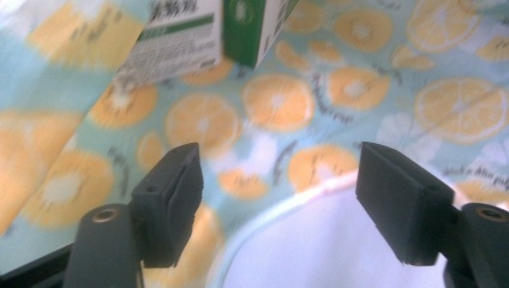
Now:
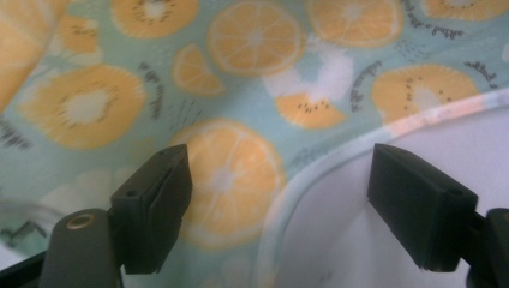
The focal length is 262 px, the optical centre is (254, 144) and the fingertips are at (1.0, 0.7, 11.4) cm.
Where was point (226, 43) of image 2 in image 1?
[180, 130]
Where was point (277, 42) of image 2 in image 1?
[220, 127]
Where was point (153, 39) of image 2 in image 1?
[119, 127]
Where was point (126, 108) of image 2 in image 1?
[97, 187]
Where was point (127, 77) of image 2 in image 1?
[98, 160]
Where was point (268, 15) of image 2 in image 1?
[213, 104]
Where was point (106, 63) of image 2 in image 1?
[79, 148]
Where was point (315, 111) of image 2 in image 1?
[247, 185]
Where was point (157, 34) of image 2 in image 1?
[123, 123]
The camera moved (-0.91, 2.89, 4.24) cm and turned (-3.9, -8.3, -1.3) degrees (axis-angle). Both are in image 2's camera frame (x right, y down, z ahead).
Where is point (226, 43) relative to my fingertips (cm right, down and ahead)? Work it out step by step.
Match in image 1: (180, 130)
Lens distortion: small
With the camera's turn undone = (180, 130) rotated by (3.9, 8.3, 1.3) degrees = (220, 111)
Parallax in y = 111 - 43 = 68 px
Pixels from centre = 111 - 144 = -33 px
Depth = (focal length * move down - pixels from centre * move ahead) / parallax = (262 * 2.89 - (-33) * 4.24) / 68 = (757.18 - (-139.92)) / 68 = 897.1 / 68 = 13.2 cm
Right of the camera = (x - centre x) * depth / focal length = (226 - 254) * 13.2 / 262 = -1.4 cm
Down from the camera = (y - centre y) * depth / focal length = (43 - 144) * 13.2 / 262 = -5.1 cm
From the fingertips = (right, down, depth) - fingertips = (-1.4, -5.1, 13.2) - (1.0, 0.7, 11.4) = (-2.4, -5.8, 1.8) cm
Between the fingers? no
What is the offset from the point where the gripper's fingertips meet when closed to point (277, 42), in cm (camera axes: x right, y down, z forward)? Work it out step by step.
Match in image 1: (220, 127)
Lens distortion: small
With the camera's turn undone = (220, 127) rotated by (3.9, 8.3, 1.3) degrees = (259, 109)
Parallax in y = 109 - 42 = 67 px
Pixels from centre = 109 - 144 = -35 px
Depth = (focal length * move down - pixels from centre * move ahead) / parallax = (262 * 2.89 - (-35) * 4.24) / 67 = (757.18 - (-148.4)) / 67 = 905.58 / 67 = 13.5 cm
Right of the camera = (x - centre x) * depth / focal length = (277 - 254) * 13.5 / 262 = 1.2 cm
Down from the camera = (y - centre y) * depth / focal length = (42 - 144) * 13.5 / 262 = -5.3 cm
From the fingertips = (right, down, depth) - fingertips = (1.2, -5.3, 13.5) - (1.0, 0.7, 11.4) = (0.2, -6.0, 2.1) cm
Between the fingers? no
